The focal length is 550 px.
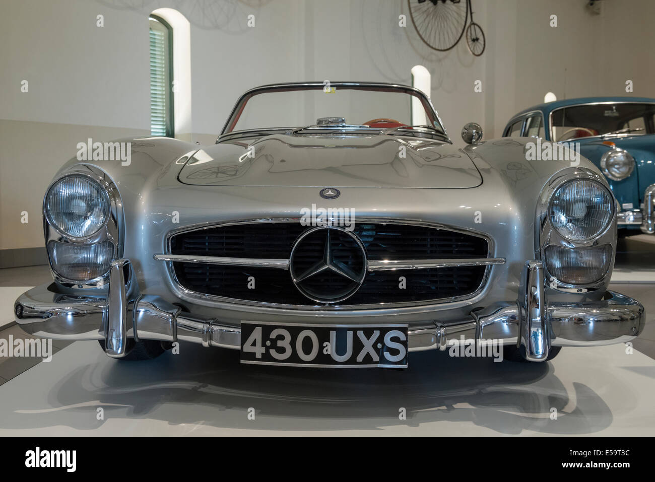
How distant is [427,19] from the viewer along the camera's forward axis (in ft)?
24.2

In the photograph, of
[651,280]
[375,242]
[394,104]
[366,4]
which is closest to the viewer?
[375,242]

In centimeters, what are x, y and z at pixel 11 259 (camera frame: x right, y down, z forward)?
(-245, 14, 423)

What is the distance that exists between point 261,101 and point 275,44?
12.2ft

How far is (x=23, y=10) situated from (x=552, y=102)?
4.13 m

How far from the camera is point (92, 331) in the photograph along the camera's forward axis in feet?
4.69

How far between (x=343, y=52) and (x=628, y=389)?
547 centimetres

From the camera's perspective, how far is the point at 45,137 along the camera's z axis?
427cm

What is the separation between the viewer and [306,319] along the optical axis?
1396 millimetres

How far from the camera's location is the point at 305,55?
6.19m

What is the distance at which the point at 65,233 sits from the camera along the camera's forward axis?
1473mm

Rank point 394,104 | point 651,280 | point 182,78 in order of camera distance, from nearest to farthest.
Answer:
point 394,104 < point 651,280 < point 182,78

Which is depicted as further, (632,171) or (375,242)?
(632,171)

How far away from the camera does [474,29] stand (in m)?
7.77

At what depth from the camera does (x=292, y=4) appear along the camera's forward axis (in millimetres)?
6176

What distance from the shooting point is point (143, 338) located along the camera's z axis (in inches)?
56.0

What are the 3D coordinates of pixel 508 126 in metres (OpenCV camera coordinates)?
(1.62, -1.02, 4.87)

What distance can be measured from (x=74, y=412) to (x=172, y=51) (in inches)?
194

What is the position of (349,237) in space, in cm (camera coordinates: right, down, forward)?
(6, -1, 142)

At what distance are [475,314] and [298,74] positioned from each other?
17.6 ft

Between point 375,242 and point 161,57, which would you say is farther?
point 161,57

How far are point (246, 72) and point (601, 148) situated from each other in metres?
3.75

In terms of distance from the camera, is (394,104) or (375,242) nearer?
(375,242)
